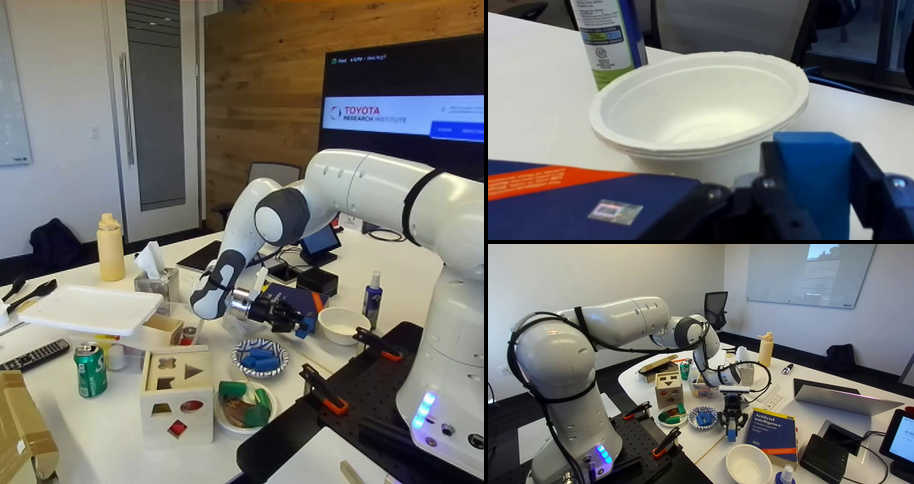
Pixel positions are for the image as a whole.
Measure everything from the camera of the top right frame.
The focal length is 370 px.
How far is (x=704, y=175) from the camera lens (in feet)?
0.756

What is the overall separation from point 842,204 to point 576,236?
125mm

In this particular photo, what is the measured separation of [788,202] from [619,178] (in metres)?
0.128

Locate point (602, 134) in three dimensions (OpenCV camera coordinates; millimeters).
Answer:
(-56, 8, 224)

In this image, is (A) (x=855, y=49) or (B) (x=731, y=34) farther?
(A) (x=855, y=49)

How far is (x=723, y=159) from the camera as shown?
219mm

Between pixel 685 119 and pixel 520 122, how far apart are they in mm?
194

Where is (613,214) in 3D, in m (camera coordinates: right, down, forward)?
(-0.043, 0.047, 0.192)

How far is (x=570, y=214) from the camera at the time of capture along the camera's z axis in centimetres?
19.6

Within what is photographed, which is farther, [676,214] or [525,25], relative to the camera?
[525,25]

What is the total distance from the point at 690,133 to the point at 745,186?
186 millimetres

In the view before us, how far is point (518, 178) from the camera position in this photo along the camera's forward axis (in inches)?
8.97

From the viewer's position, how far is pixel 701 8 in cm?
73.6

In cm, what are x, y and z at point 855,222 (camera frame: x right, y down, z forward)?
(9.7, 6.5, 22.3)

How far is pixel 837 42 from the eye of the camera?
203.0 cm

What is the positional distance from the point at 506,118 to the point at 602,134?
24.8 cm

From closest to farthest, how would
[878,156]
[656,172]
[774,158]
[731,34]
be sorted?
[774,158]
[656,172]
[878,156]
[731,34]

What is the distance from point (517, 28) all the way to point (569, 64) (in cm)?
29.5

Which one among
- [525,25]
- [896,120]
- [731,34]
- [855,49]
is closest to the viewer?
[896,120]

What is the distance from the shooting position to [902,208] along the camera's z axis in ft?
0.326

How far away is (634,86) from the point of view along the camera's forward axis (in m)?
0.306

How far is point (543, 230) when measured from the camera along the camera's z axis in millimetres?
189

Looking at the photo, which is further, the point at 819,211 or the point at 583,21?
the point at 583,21
